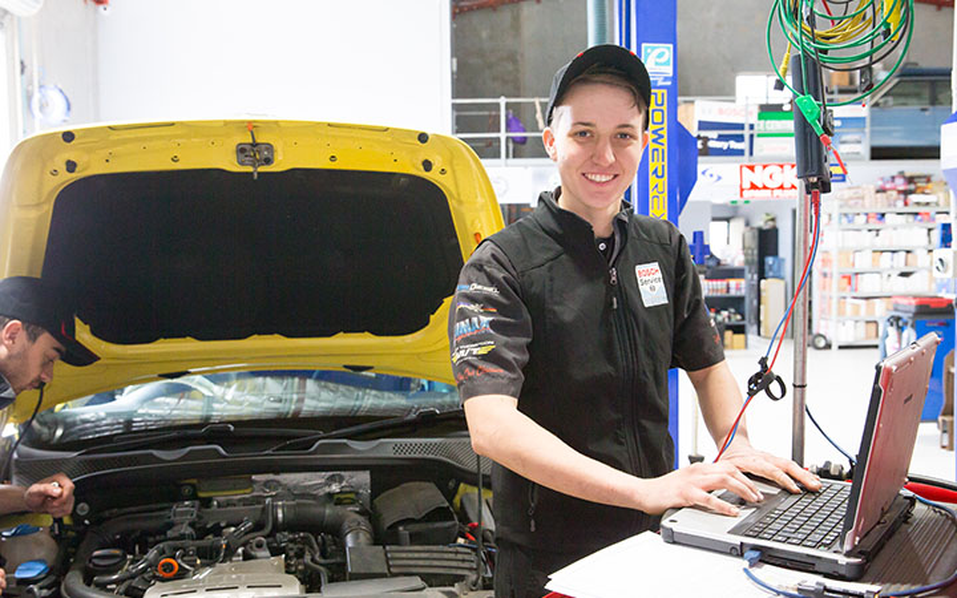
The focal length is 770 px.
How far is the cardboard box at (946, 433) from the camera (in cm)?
566.8
